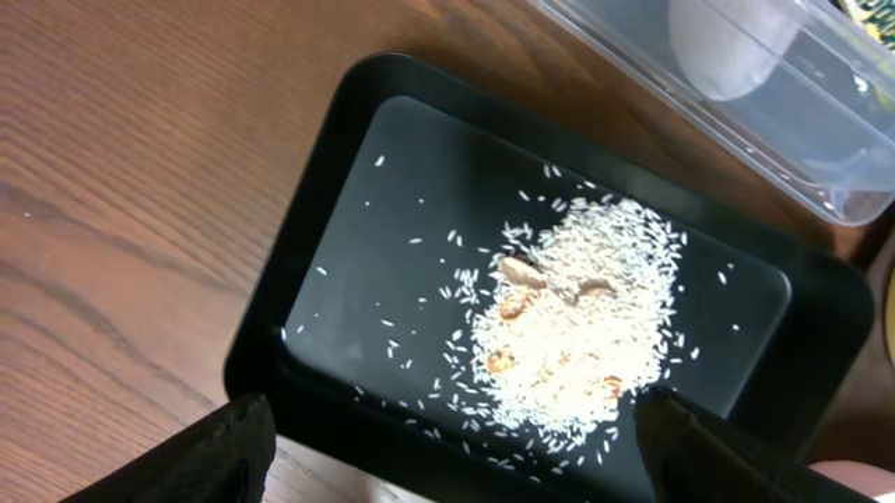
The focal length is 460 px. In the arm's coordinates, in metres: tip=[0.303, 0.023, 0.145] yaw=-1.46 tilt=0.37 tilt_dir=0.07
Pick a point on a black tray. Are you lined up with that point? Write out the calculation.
Black tray: pixel (464, 146)
Where the gripper would land: (445, 289)
Gap right in the image ≈ 0.011 m
Gap up in the image ≈ 0.077 m
Image right, in the arm's axes = (cos(yaw), sin(yaw)) = (cos(-1.46), sin(-1.46)) = (0.111, -0.994)
Image up, in the arm's axes = (-sin(yaw), cos(yaw)) = (0.994, 0.111)
Move = gap right × image right + gap up × image up = 0.011 × (0.111, -0.994) + 0.077 × (0.994, 0.111) = (0.078, -0.002) m
Target = tip + move = (0.303, 0.023) + (0.078, -0.002) = (0.381, 0.021) m
Distance to move = √(0.078² + (-0.002)²) = 0.078 m
Lined up (within 0.02 m)? 0.078 ≥ 0.02, so no
